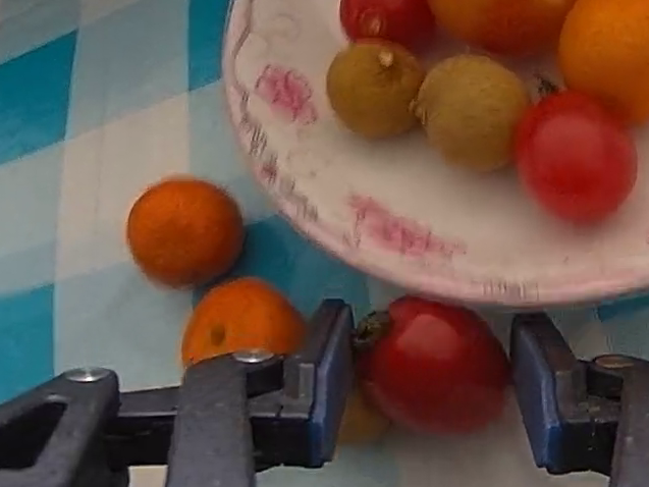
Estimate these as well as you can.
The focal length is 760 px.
> If you reflected this image in a mirror held along its side edge, would the reflection show the red tomato at (577, 154) to the left or right of the small greenish-brown fruit at (470, 104)?
left
> A curtain drawn across the picture starting from the left side would cover which first, the small greenish-brown fruit at (470, 104) or the red tomato at (577, 154)?
the small greenish-brown fruit
